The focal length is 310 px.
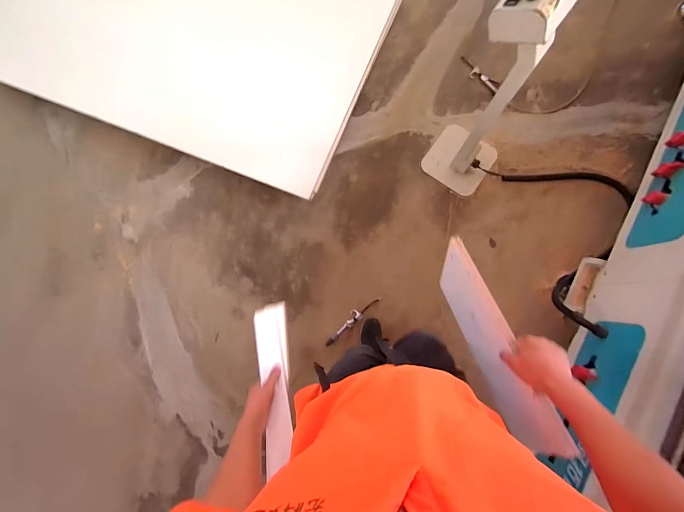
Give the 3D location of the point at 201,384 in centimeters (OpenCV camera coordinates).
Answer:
(-68.2, 62.4, 149.9)

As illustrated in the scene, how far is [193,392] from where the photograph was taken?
149.5cm

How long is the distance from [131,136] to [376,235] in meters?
1.394

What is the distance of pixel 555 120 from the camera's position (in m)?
1.514

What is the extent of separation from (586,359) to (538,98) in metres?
1.226

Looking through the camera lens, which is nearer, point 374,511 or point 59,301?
point 374,511

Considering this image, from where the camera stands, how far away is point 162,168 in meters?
1.607

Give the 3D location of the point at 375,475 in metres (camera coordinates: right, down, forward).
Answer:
(0.028, 0.188, 0.263)

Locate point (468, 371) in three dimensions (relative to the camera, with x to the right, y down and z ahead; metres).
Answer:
(0.591, 0.543, 1.445)

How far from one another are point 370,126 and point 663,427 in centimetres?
154.8

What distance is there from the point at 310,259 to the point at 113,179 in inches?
44.90

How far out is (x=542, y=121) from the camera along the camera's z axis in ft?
5.008

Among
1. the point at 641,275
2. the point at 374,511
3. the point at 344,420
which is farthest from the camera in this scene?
the point at 641,275

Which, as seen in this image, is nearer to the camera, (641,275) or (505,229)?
(641,275)

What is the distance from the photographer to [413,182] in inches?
60.36

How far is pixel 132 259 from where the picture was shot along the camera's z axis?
1.567 m

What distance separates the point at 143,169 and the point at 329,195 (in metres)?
0.991

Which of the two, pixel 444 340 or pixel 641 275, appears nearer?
pixel 641 275

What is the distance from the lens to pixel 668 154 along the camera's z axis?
1217 mm

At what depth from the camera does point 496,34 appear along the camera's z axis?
75.8 centimetres

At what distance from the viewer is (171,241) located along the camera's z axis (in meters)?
1.551

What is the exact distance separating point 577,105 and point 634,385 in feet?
4.213

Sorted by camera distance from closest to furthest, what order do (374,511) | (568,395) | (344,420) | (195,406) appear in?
1. (374,511)
2. (344,420)
3. (568,395)
4. (195,406)
